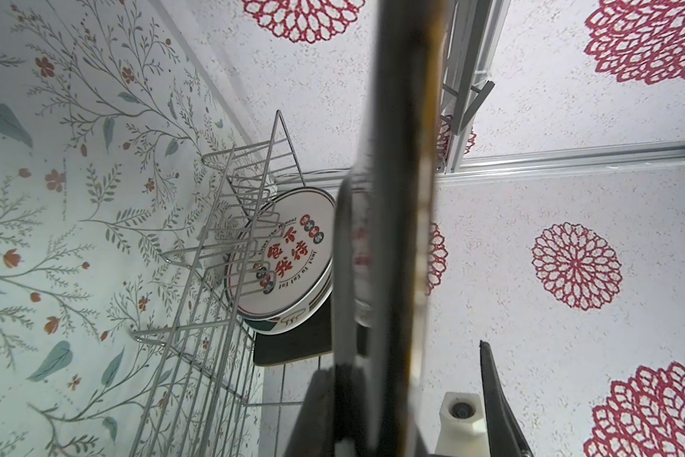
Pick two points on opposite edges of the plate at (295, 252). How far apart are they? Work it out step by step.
Actual size ~ 18.7 cm
Edges: (278, 317), (309, 187)
Apparent size = sqrt((309 - 278)**2 + (317 - 187)**2) = 134 px
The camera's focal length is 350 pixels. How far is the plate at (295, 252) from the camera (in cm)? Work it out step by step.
Depth = focal length * actual size / apparent size = 350 * 18.7 / 134 = 48.8 cm
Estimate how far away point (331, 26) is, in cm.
50.9
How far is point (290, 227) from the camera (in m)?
0.55
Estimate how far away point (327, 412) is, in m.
0.07
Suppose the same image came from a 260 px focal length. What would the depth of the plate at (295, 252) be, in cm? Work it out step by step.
Depth = focal length * actual size / apparent size = 260 * 18.7 / 134 = 36.3 cm
